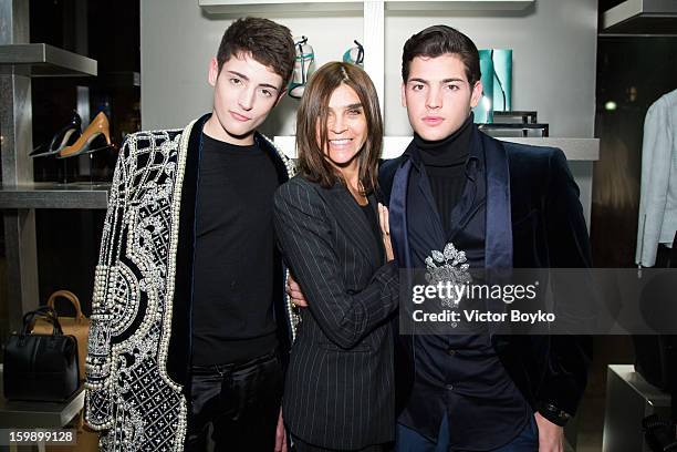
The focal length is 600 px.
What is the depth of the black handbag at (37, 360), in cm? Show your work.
Edges: (42, 306), (42, 402)
Actual span parallel to the image plane ≈ 30.3 cm
Apparent span = 402 - 306 = 96 px
Depth = focal length × actual span / apparent span = 600 × 30.3 / 96 = 189.4 cm
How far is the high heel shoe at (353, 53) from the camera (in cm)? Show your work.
Edges: (355, 39), (355, 65)
Actual span parallel to the image plane ≈ 9.2 cm
Apparent span = 65 - 39 = 26 px
Depth = focal length × actual span / apparent span = 600 × 9.2 / 26 = 212.3 cm
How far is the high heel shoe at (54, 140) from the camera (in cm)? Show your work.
Edges: (33, 158), (79, 116)
Actual span parallel to the image plane ≈ 23.6 cm
Apparent span = √((79 - 33)² + (158 - 116)²) = 62 px
Depth = focal length × actual span / apparent span = 600 × 23.6 / 62 = 228.4 cm
